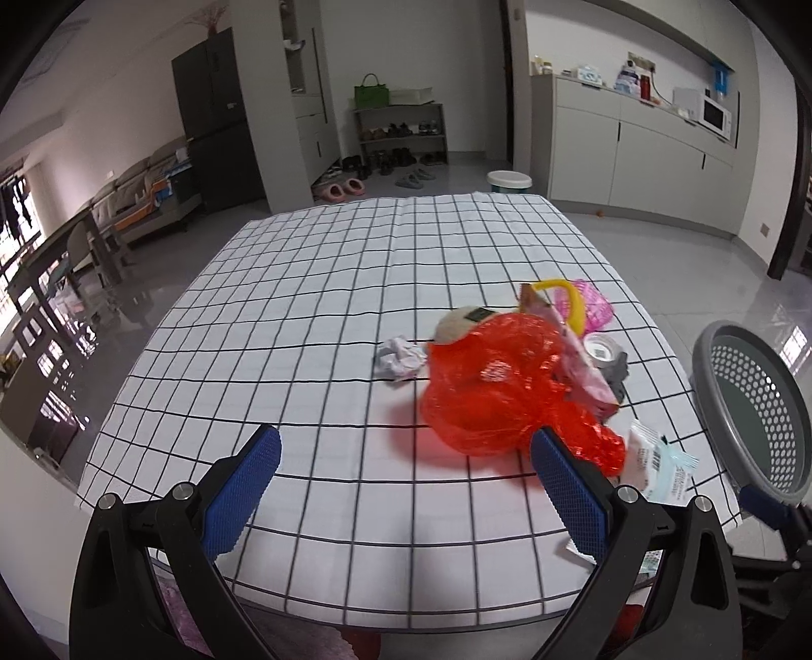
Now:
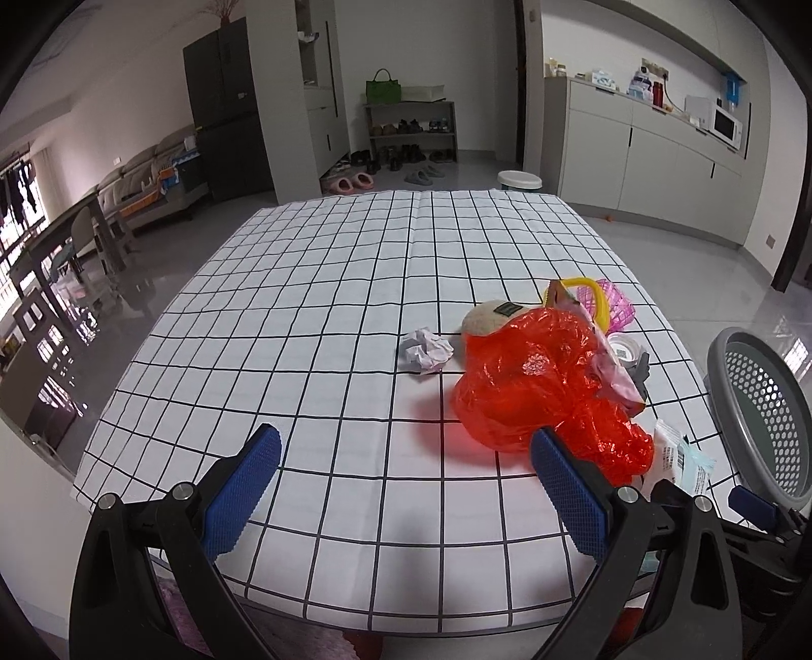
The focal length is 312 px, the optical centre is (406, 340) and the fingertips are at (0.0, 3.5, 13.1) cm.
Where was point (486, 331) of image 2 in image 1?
[454, 338]
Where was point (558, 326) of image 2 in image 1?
[520, 331]
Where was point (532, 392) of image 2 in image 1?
[492, 398]
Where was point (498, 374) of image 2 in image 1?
[459, 382]
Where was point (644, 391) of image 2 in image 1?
[621, 391]
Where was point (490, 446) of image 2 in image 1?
[459, 449]
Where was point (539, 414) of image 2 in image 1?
[501, 419]
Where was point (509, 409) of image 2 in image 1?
[470, 415]
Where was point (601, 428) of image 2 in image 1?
[567, 432]
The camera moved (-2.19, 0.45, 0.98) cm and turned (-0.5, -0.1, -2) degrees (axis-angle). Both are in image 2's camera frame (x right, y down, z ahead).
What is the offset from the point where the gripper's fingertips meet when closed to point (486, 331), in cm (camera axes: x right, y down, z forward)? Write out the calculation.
Match in image 1: (454, 338)
Lens distortion: small
Without the rotation = (454, 338) rotated by (0.5, 0.1, 2) degrees = (455, 337)
Parallax in x = 455 - 486 = -31 px
Pixels from centre = 455 - 406 = 49 px
Depth = (focal length × move right - pixels from centre × move ahead) / parallax = (312 × (-2.19) - 49 × 0.98) / (-31) = (-683.28 - 48.02) / (-31) = -731.3 / (-31) = 23.6 cm
Right of the camera ≈ 6.2 cm
Down from the camera ≈ -0.6 cm
Offset = (right, down, depth) - fingertips = (6.2, -0.6, 23.6) - (0.0, 3.5, 13.1) = (6.2, -4.1, 10.5) cm
Between the fingers? no
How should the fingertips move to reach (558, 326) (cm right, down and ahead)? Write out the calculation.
Match in image 1: (520, 331)
Lens distortion: too large to triangulate
Depth by eye ≈ 18.1 cm
Right of the camera ≈ 9.6 cm
Down from the camera ≈ -0.9 cm
Offset = (right, down, depth) - fingertips = (9.6, -0.9, 18.1) - (0.0, 3.5, 13.1) = (9.6, -4.4, 5.0) cm
Between the fingers? no
